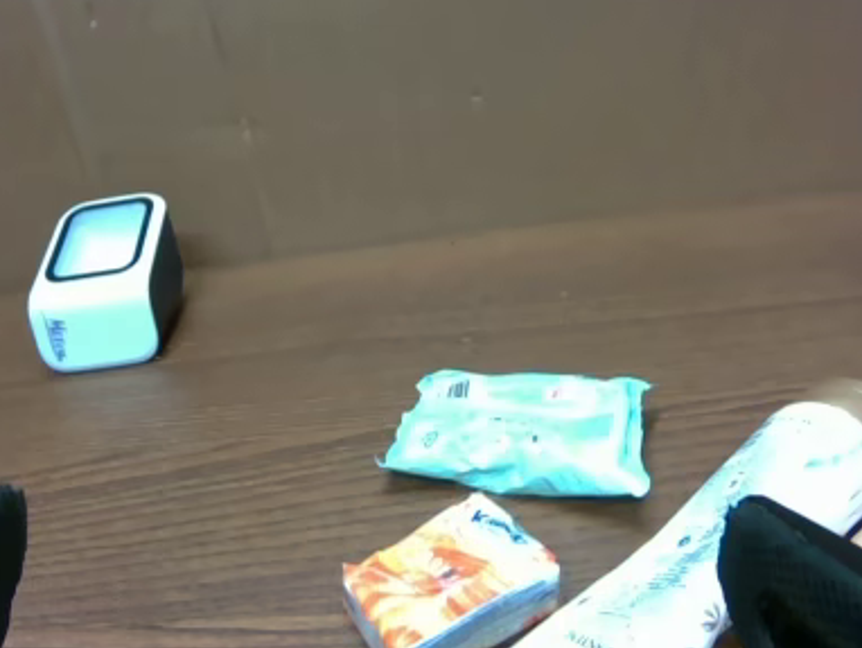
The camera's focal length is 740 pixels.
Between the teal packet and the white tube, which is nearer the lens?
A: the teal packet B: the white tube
B
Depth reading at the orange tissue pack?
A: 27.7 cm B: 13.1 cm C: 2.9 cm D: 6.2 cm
A
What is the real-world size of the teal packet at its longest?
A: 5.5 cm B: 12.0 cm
B
